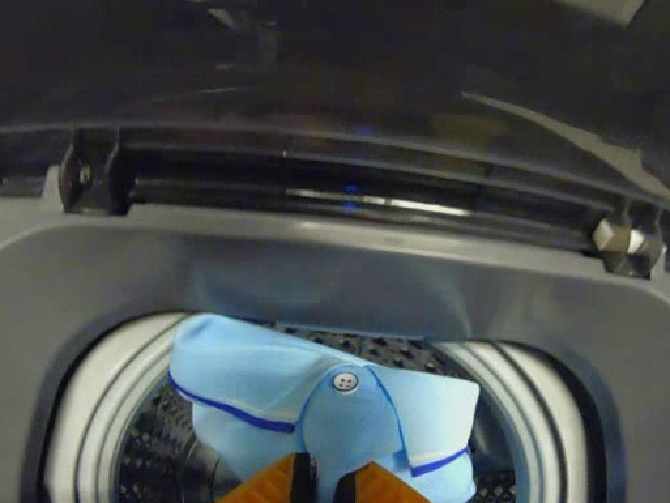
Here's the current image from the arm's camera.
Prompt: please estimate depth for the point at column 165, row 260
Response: That's 16.8cm.

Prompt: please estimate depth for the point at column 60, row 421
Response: That's 17.2cm.

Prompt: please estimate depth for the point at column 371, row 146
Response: That's 16.2cm.

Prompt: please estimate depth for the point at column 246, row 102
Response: That's 14.7cm.

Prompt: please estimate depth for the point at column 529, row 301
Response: That's 18.0cm.

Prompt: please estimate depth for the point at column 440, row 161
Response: That's 16.5cm.

